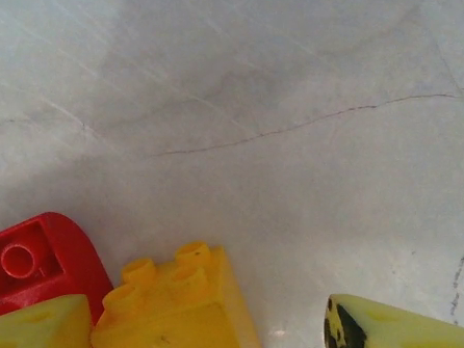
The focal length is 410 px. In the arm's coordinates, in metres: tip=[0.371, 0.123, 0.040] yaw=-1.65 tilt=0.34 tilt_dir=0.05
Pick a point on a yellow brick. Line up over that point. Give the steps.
Yellow brick: at (180, 338)
Where the gripper would land: (207, 316)
Error right in the image ≈ -0.006 m
Error up in the image ≈ -0.002 m
Image right, in the arm's axes = (cos(yaw), sin(yaw)) = (cos(-1.65), sin(-1.65)) = (-0.079, -0.997)
Image up, in the arm's axes = (-sin(yaw), cos(yaw)) = (0.997, -0.079)
Move = error right × image right + error up × image up = -0.006 × (-0.079, -0.997) + (-0.002) × (0.997, -0.079) = (-0.002, 0.006) m
New position = tip + move = (0.371, 0.123) + (-0.002, 0.006) = (0.369, 0.129) m
Length of the move = √((-0.002)² + 0.006²) = 0.006 m
Lined up before the move (within 0.02 m)? 0.006 < 0.02, so yes
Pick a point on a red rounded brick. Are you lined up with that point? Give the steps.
Red rounded brick: at (19, 270)
Where the gripper would land: (207, 316)
Error right in the image ≈ -0.047 m
Error up in the image ≈ 0.008 m
Image right, in the arm's axes = (cos(yaw), sin(yaw)) = (cos(-1.65), sin(-1.65)) = (-0.079, -0.997)
Image up, in the arm's axes = (-sin(yaw), cos(yaw)) = (0.997, -0.079)
Move = error right × image right + error up × image up = -0.047 × (-0.079, -0.997) + 0.008 × (0.997, -0.079) = (0.012, 0.046) m
New position = tip + move = (0.371, 0.123) + (0.012, 0.046) = (0.383, 0.169) m
Length of the move = √(0.012² + 0.046²) = 0.048 m
Lined up (within 0.02 m)? 0.048 ≥ 0.02, so no
